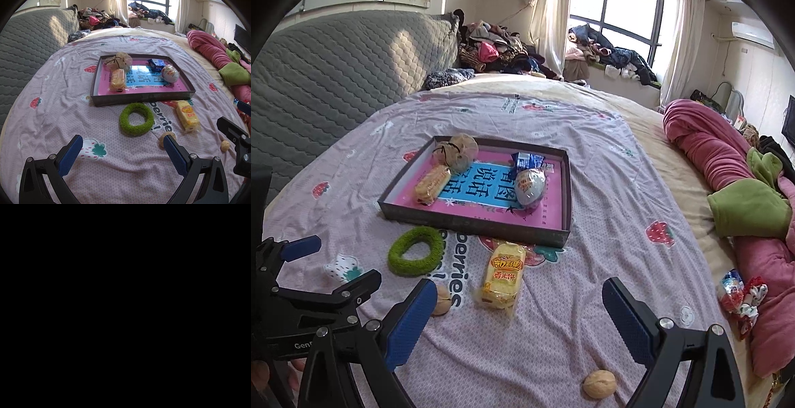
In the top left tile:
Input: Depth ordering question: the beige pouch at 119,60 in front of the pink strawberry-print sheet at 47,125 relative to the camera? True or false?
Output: false
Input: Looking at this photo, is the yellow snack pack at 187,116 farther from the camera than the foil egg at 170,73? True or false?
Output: false
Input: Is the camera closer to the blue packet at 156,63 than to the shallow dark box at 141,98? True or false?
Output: false
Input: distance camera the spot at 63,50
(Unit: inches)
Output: 19.6 inches
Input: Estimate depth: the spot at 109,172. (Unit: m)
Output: 0.142 metres
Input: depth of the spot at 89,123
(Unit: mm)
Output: 204 millimetres
